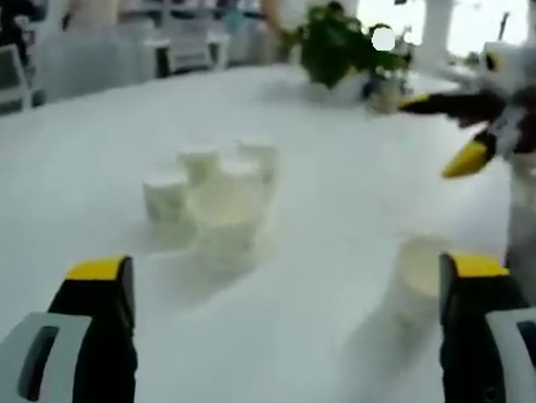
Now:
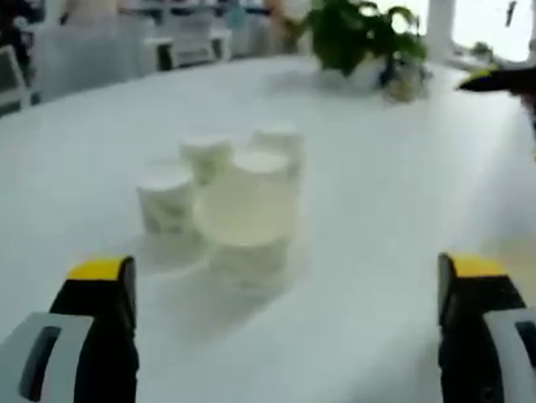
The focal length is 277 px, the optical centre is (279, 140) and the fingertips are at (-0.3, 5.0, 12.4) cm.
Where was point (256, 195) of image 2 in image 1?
[235, 195]
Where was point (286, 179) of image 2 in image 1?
[262, 184]
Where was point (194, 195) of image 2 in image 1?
[188, 193]
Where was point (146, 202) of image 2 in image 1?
[150, 196]
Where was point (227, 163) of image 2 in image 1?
[215, 169]
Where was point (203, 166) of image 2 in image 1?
[196, 170]
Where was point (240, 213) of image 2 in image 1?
[222, 207]
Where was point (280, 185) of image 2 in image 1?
[257, 189]
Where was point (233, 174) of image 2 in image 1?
[221, 178]
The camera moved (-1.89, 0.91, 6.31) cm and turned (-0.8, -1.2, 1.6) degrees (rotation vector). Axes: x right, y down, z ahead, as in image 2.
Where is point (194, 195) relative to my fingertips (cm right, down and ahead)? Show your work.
In image 1: (188, 193)
Lens distortion: small
Corrected for the turn = (188, 193) rotated by (0.8, 1.2, -1.6) degrees = (196, 191)
Parallax in y = 191 − 195 = -4 px, too small to triangulate
Estimated depth ≈ 21.5 cm
Right of the camera ≈ -6.9 cm
Down from the camera ≈ 4.4 cm
From the fingertips = (right, down, depth) − fingertips = (-6.9, 4.4, 21.5) − (-0.3, 5.0, 12.4) = (-6.6, -0.6, 9.1) cm
Would closing now pinch that exact spot? no
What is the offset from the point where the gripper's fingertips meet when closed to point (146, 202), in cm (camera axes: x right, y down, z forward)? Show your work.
In image 1: (150, 196)
Lens distortion: too large to triangulate
Estimated depth ≈ 19.9 cm
Right of the camera ≈ -10.6 cm
Down from the camera ≈ 4.9 cm
From the fingertips = (right, down, depth) − fingertips = (-10.6, 4.9, 19.9) − (-0.3, 5.0, 12.4) = (-10.3, -0.1, 7.5) cm
Would closing now pinch that exact spot? no
